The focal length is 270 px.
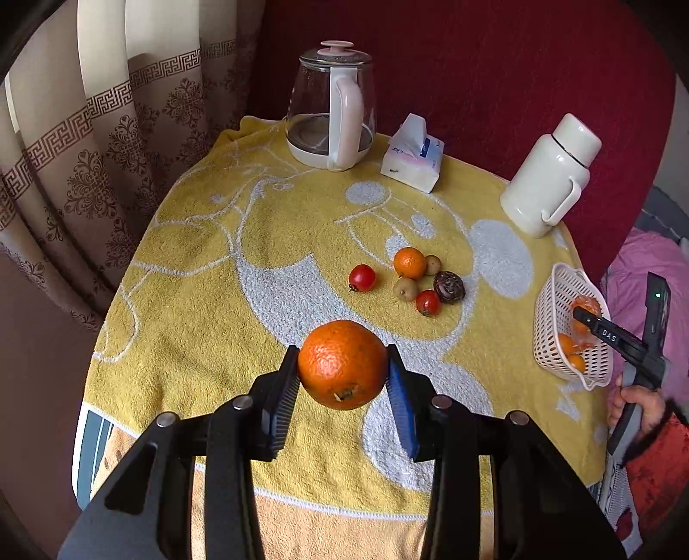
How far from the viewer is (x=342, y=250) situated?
12.85 inches

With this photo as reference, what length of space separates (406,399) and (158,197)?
0.66 meters

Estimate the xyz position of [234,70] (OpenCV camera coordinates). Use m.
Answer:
(-0.331, -0.661, 0.572)

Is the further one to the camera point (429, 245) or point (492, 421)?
point (429, 245)

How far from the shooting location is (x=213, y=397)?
214mm

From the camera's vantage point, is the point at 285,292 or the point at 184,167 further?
the point at 184,167

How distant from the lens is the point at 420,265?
11.56 inches

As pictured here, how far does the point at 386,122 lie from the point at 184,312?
848 mm

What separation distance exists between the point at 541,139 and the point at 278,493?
61.2 centimetres

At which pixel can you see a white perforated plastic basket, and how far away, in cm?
(555, 340), 22.2 cm

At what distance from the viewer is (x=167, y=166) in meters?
0.58

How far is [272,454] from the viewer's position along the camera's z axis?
66 mm

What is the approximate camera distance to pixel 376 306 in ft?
0.96

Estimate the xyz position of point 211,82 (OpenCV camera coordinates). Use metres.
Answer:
(-0.388, -0.598, 0.546)

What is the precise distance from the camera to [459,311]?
0.30 meters

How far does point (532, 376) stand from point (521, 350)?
41 mm

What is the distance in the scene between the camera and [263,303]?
0.28 meters

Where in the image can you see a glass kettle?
(329, 107)

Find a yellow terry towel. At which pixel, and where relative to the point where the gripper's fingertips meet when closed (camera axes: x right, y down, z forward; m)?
(206, 302), offset (-0.148, -0.015, 0.132)
